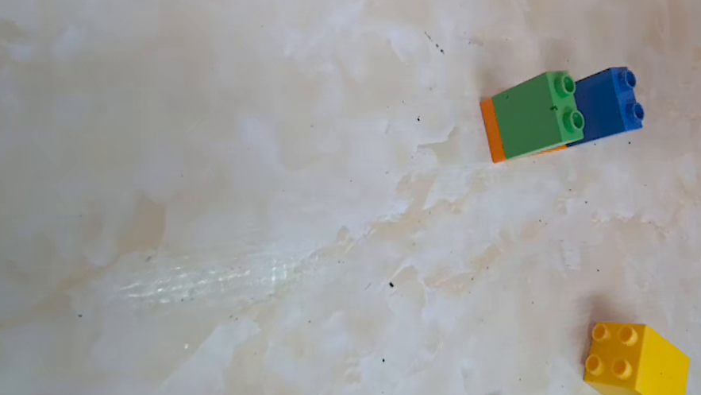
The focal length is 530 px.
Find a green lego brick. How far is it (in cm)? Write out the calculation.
Position in the image: (541, 122)
Edges: (497, 124), (575, 103)
Span in pixels = √((575 - 497)² + (124 - 103)²) = 81 px
Real span ≈ 4.0 cm
Distance from the camera = focal length × real span / span in pixels = 530 × 4.0 / 81 = 26.2 cm
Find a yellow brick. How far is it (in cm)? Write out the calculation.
Position in the image: (637, 367)
Edges: (586, 359), (687, 377)
Span in pixels = √((687 - 586)² + (377 - 359)²) = 103 px
Real span ≈ 5.1 cm
Distance from the camera = focal length × real span / span in pixels = 530 × 5.1 / 103 = 26.2 cm
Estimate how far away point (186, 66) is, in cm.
20.8
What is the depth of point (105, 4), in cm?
19.7
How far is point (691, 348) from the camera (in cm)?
33.8
